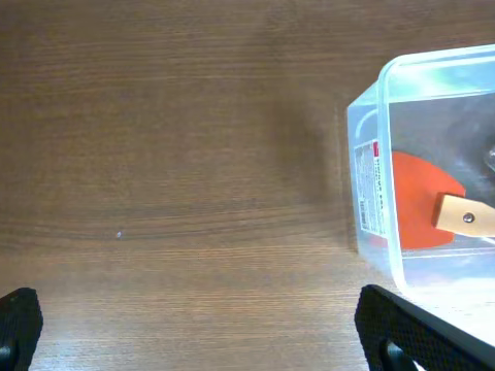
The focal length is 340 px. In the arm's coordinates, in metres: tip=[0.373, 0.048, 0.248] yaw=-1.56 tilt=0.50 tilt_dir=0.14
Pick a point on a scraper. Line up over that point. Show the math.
Scraper: pixel (421, 196)
Going straight down, the gripper lands at: (216, 227)
Error right in the picture: about 0.200 m
Error up in the picture: about 0.035 m
Picture right, in the arm's axes = (cos(yaw), sin(yaw)) = (cos(-1.56), sin(-1.56)) = (0.011, -1.000)
Picture up, in the arm's axes = (-sin(yaw), cos(yaw)) = (1.000, 0.011)
Move = error right * picture right + error up * picture up = 0.200 * (0.011, -1.000) + 0.035 * (1.000, 0.011) = (0.037, -0.200) m
New position = tip + move = (0.373, 0.048) + (0.037, -0.200) = (0.410, -0.152) m
Length of the move = sqrt(0.037^2 + (-0.200)^2) = 0.203 m
Lined up before moving (within 0.02 m)? 0.203 >= 0.02, so no
